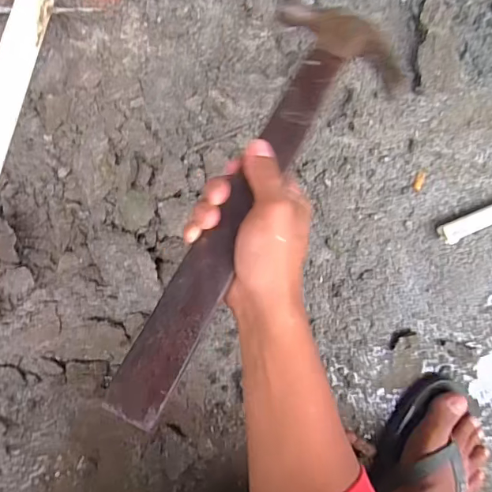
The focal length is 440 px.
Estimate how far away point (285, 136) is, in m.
0.318
